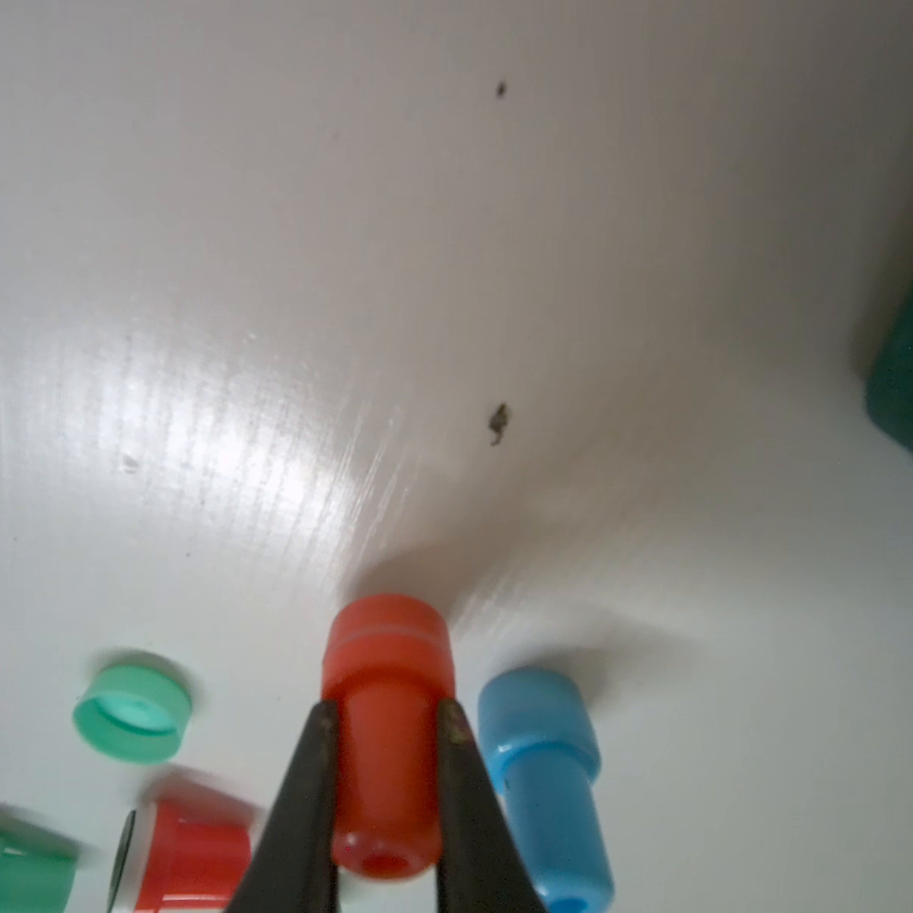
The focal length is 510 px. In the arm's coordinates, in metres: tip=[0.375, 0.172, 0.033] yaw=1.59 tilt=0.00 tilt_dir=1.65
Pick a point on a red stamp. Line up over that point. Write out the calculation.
Red stamp: at (387, 644)
Going straight down, the gripper lands at: (390, 739)
Error right in the picture ≈ -0.001 m
Error up in the picture ≈ 0.015 m
Picture right, in the arm's axes = (cos(yaw), sin(yaw)) = (cos(1.59), sin(1.59)) = (-0.019, 1.000)
Picture up, in the arm's axes = (-sin(yaw), cos(yaw)) = (-1.000, -0.019)
Move = error right × picture right + error up × picture up = -0.001 × (-0.019, 1.000) + 0.015 × (-1.000, -0.019) = (-0.015, -0.001) m
Goal = tip + move = (0.375, 0.172) + (-0.015, -0.001) = (0.360, 0.171) m
Length of the move = √((-0.015)² + (-0.001)²) = 0.015 m
Lined up to begin with (within 0.02 m)? 0.015 < 0.02, so yes
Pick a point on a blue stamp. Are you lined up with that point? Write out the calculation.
Blue stamp: at (537, 735)
Going straight down, the gripper lands at: (390, 739)
Error right in the picture ≈ 0.032 m
Error up in the picture ≈ -0.013 m
Picture right, in the arm's axes = (cos(yaw), sin(yaw)) = (cos(1.59), sin(1.59)) = (-0.019, 1.000)
Picture up, in the arm's axes = (-sin(yaw), cos(yaw)) = (-1.000, -0.019)
Move = error right × picture right + error up × picture up = 0.032 × (-0.019, 1.000) + (-0.013) × (-1.000, -0.019) = (0.012, 0.032) m
Goal = tip + move = (0.375, 0.172) + (0.012, 0.032) = (0.387, 0.204) m
Length of the move = √(0.012² + 0.032²) = 0.034 m
Lined up (within 0.02 m)? 0.034 ≥ 0.02, so no
